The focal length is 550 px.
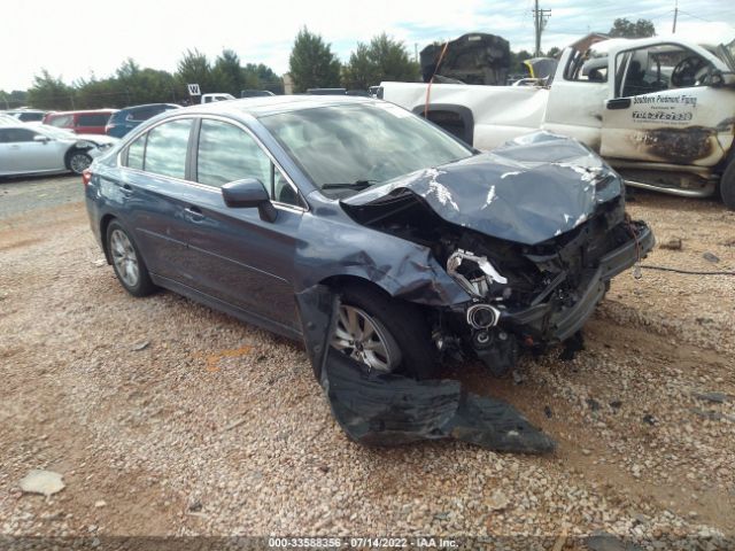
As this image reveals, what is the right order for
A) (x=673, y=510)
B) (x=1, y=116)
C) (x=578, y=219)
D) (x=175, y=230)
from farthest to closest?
1. (x=1, y=116)
2. (x=175, y=230)
3. (x=578, y=219)
4. (x=673, y=510)

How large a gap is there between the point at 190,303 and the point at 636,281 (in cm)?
371

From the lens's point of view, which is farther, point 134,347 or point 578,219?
point 134,347

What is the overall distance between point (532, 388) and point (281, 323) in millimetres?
1545

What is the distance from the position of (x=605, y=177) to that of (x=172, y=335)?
322 centimetres

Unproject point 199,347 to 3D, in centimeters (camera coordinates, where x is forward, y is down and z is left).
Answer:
(397, 52, 123)

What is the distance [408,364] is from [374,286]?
451mm

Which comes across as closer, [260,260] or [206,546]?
[206,546]

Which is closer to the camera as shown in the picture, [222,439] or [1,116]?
[222,439]

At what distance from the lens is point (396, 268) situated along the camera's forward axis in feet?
8.77

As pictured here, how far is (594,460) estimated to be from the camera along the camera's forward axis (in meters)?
2.52

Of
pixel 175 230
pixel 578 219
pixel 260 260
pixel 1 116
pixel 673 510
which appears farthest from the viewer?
pixel 1 116

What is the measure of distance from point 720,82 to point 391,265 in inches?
215

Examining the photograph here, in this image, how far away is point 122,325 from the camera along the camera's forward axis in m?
4.45

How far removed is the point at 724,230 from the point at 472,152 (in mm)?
3264

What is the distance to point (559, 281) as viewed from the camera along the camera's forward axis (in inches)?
104

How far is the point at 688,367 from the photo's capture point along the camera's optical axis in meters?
3.14

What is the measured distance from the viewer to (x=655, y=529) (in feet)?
7.04

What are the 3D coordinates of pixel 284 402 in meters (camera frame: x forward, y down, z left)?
(3.21, 0.75, 0.49)

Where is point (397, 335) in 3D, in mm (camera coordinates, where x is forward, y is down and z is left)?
(2809, 310, -157)

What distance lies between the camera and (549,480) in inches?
95.3

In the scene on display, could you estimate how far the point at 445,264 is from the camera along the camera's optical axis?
8.78ft

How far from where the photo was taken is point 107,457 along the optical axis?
2.91 meters
